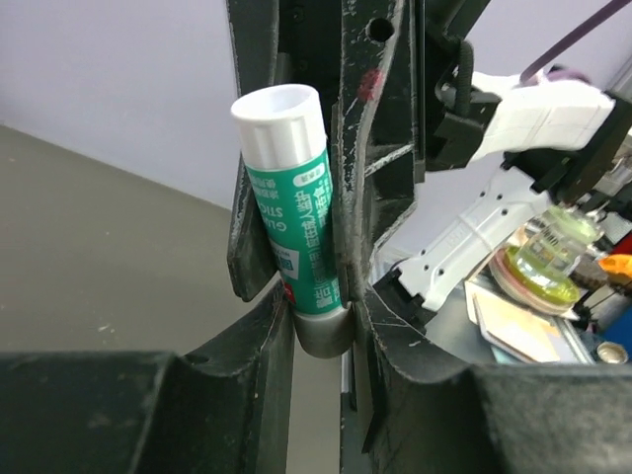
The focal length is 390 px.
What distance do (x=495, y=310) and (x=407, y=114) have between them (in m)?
0.776

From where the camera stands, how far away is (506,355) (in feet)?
2.330

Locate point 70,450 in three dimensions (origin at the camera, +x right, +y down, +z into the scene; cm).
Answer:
(-1.9, 1.7, 3.0)

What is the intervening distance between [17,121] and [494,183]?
84.6cm

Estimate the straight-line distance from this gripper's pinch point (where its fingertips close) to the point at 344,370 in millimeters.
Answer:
441

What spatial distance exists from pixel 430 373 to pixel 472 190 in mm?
782

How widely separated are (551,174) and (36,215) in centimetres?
67.2

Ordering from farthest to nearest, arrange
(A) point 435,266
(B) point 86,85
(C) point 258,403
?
(B) point 86,85
(A) point 435,266
(C) point 258,403

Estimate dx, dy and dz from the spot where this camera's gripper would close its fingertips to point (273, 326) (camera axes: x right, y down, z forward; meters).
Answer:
(-0.013, 0.003, -0.054)

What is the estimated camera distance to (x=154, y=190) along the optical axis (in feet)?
2.284

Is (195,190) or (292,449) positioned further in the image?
(195,190)

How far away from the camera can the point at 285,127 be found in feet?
0.251

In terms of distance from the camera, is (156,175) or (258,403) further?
(156,175)

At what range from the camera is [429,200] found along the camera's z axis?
803mm

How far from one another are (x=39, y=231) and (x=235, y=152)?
345mm

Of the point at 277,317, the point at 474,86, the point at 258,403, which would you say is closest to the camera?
the point at 258,403

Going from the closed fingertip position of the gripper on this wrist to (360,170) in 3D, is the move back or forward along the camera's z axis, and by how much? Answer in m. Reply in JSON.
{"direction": "back", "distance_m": 0.051}

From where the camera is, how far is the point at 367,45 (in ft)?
0.373

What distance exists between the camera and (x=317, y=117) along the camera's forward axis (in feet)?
0.265

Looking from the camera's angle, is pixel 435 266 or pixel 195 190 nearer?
pixel 435 266

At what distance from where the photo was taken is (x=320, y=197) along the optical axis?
3.53 inches

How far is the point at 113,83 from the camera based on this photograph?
2.223ft

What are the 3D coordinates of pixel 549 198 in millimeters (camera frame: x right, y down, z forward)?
(257, -43, 431)

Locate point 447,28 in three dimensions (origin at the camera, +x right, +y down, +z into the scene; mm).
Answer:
(70, -116, 212)

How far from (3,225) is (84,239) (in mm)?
96

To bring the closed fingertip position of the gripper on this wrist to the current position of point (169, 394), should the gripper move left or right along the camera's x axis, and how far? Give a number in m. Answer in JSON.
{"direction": "left", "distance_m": 0.016}

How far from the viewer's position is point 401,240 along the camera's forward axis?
86.3 centimetres
